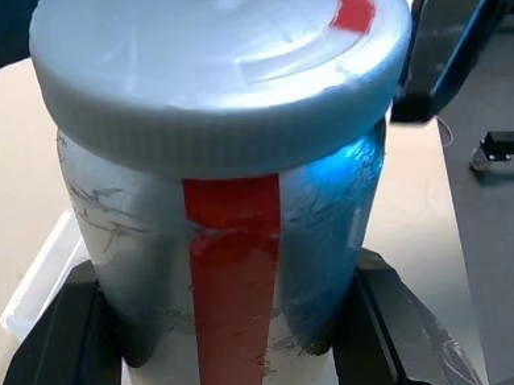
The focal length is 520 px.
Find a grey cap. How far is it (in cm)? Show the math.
Pixel: (212, 53)
Edge pixels: (32, 54), (405, 54)
Size in the image = 405 - 32 = 373 px
Physical size ~ 5.5 cm
Distance from the camera = focal length * physical size / size in the image = 520 * 5.5 / 373 = 7.7 cm
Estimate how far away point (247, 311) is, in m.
0.10
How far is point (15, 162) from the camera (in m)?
0.40
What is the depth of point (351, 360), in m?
0.11
